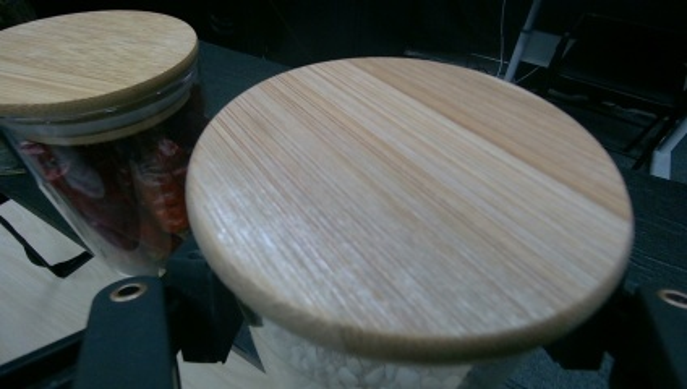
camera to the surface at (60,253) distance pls Approximately 41.2 cm.
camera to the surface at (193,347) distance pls Approximately 8.2 cm.
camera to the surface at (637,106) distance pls Approximately 175.0 cm.
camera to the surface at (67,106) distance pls Approximately 9.0 cm.
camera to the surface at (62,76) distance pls Approximately 9.7 cm.
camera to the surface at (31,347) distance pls Approximately 33.6 cm.
